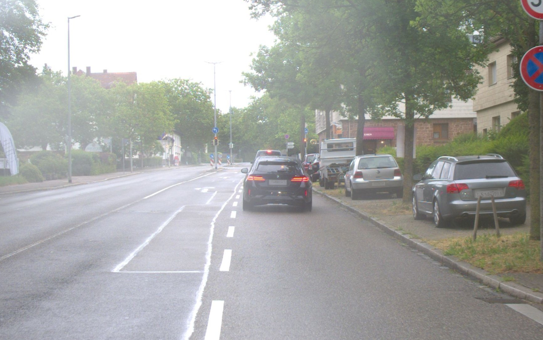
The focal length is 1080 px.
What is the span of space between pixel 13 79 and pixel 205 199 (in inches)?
1096

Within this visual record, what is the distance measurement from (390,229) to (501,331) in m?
13.0

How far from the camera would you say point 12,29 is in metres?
52.3

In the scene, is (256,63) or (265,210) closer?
(265,210)

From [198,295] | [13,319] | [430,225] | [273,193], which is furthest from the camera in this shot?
[273,193]

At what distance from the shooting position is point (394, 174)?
34.5 meters

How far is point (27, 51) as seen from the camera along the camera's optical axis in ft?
178

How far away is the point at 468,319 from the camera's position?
414 inches

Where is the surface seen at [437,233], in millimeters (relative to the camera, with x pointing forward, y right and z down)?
(20410, 3141, 1186)

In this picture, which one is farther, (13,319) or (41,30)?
(41,30)

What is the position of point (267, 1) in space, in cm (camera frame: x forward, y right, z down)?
(2736, -10, -423)

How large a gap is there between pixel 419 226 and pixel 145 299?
38.0ft

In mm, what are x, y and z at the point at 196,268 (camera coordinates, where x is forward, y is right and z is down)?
(14491, -1011, 1319)

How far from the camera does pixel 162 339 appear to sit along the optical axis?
8.89 m

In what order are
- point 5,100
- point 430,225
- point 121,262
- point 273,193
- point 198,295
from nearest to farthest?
1. point 198,295
2. point 121,262
3. point 430,225
4. point 273,193
5. point 5,100

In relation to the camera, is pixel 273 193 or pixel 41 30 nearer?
pixel 273 193

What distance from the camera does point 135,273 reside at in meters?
14.2

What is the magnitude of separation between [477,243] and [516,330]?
22.8ft

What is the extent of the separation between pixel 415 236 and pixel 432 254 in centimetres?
262

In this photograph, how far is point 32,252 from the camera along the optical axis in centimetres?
1669

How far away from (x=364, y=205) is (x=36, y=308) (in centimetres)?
2001

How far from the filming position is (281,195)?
28608mm

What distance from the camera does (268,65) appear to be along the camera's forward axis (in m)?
53.3
